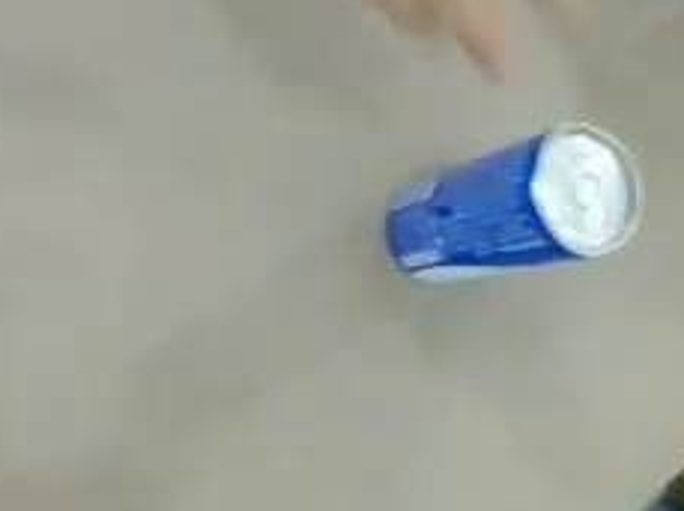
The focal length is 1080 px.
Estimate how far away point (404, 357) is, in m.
0.524
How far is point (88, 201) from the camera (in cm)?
47.1
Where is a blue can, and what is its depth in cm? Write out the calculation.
Position in the image: (554, 198)
Edge pixels: (504, 150), (522, 266)
Size in pixels = sqrt((522 - 504)^2 + (266 - 150)^2) = 117 px
Physical size: about 4.8 cm
Distance from the camera = focal length * physical size / size in pixels = 1080 * 4.8 / 117 = 44.3 cm
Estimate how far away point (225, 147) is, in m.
0.494
